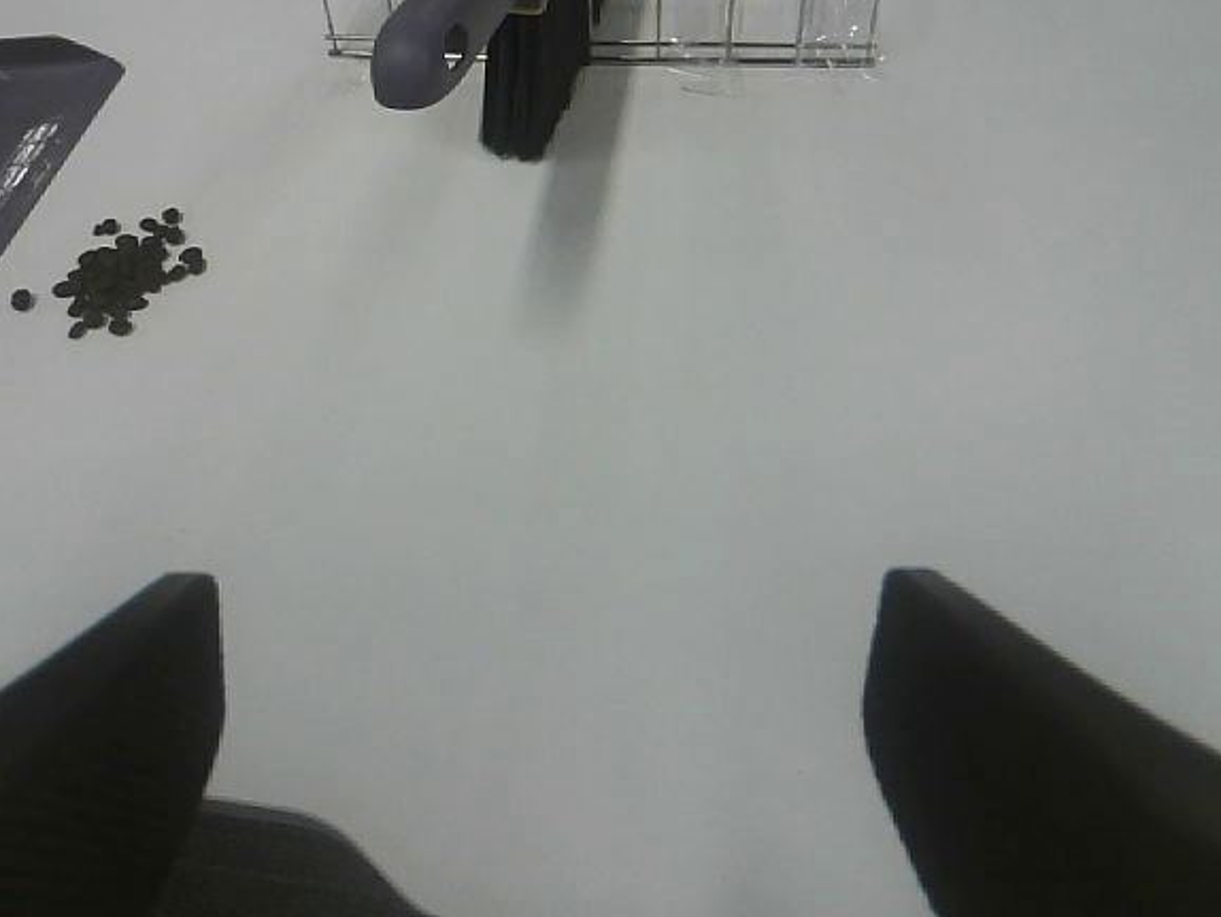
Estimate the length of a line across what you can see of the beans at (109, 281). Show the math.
Actual size ≈ 6.6 cm
Endpoints: (71, 314), (178, 223)
Size in the image = sqrt((178 - 71)^2 + (314 - 223)^2) = 140 px
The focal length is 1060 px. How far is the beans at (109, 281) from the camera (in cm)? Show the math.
Distance = focal length * actual size / size in the image = 1060 * 6.6 / 140 = 50.0 cm
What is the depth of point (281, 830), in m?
0.332
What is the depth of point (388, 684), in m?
0.360
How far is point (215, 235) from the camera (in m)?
0.506
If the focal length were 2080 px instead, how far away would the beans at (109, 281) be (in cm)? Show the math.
Distance = focal length * actual size / size in the image = 2080 * 6.6 / 140 = 98.1 cm
